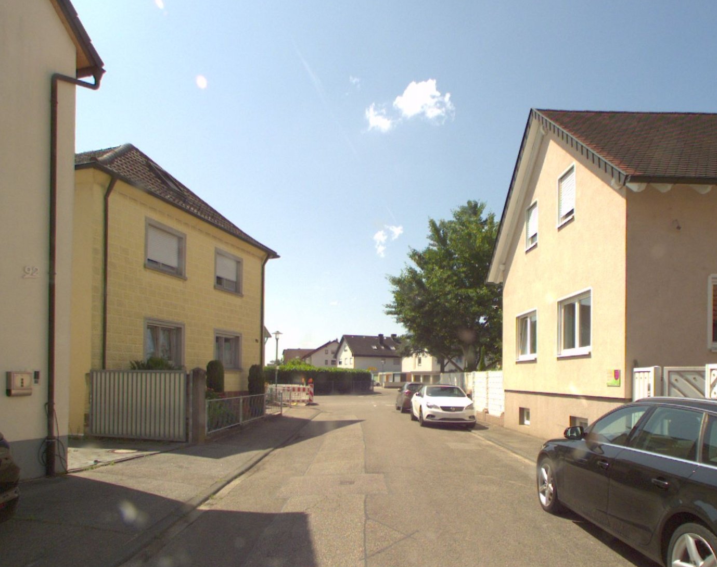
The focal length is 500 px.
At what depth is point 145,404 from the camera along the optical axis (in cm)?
1158

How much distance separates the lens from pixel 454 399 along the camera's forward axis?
1642cm

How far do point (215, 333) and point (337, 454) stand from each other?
31.2 ft

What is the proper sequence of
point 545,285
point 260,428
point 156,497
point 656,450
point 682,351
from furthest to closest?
point 260,428
point 545,285
point 682,351
point 156,497
point 656,450

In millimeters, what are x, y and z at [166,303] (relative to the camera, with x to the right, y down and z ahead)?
(-5852, 651, 15561)

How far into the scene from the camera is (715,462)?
3141 mm

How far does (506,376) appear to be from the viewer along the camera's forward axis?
16227mm

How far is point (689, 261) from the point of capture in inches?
382

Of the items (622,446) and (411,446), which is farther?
(411,446)

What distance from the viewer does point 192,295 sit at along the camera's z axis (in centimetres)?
1684

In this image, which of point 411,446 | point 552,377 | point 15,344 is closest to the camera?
point 15,344

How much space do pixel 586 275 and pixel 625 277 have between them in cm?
155

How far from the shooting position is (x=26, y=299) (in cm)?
724

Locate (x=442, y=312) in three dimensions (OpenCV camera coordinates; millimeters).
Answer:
(4185, 1499, 25437)

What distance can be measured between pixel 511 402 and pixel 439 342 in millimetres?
12337

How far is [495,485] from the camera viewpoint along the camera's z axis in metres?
6.92

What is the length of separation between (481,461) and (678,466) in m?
6.21

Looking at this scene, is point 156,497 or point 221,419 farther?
point 221,419

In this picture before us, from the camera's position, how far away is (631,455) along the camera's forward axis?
3.99 meters

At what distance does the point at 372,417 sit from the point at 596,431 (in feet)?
50.1

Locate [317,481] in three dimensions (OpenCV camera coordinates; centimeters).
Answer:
(-60, 289, 709)

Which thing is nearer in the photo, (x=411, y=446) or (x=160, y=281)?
(x=411, y=446)

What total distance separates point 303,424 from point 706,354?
11969mm
